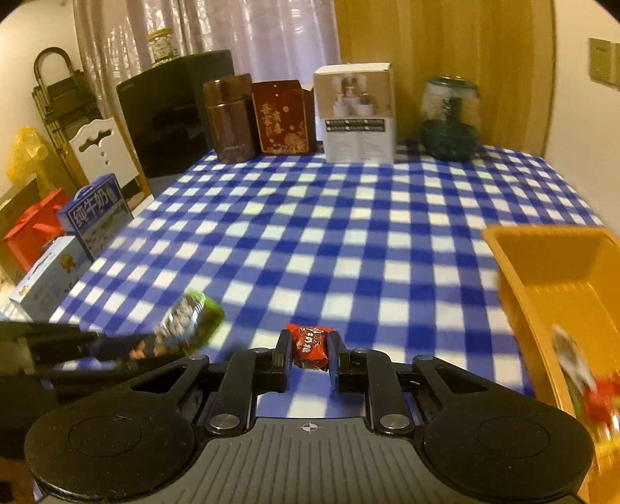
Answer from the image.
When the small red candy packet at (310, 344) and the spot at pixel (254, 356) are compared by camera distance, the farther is the small red candy packet at (310, 344).
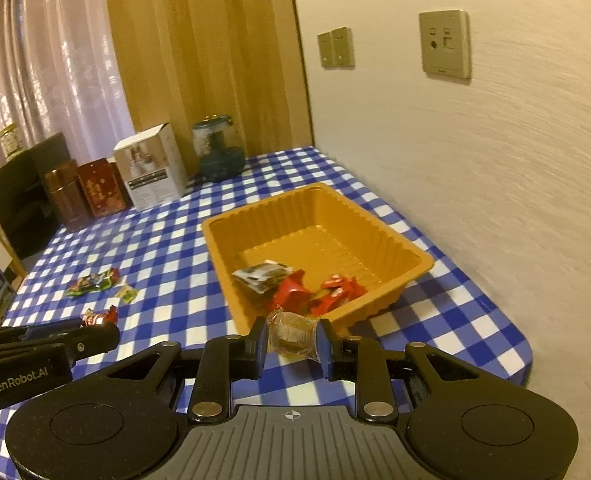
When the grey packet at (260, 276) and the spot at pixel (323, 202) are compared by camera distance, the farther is the spot at pixel (323, 202).
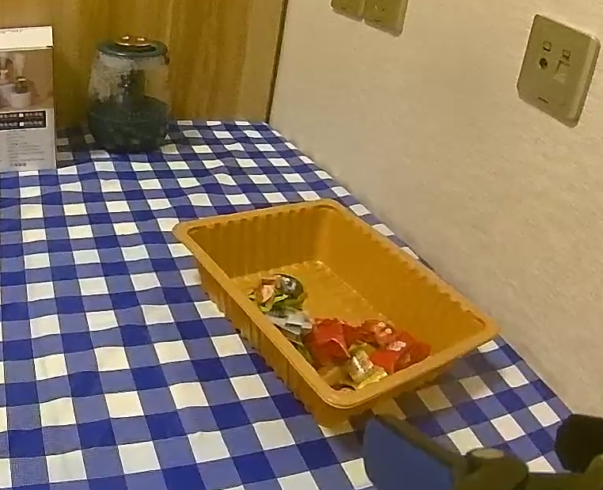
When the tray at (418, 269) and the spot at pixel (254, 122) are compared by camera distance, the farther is the spot at pixel (254, 122).
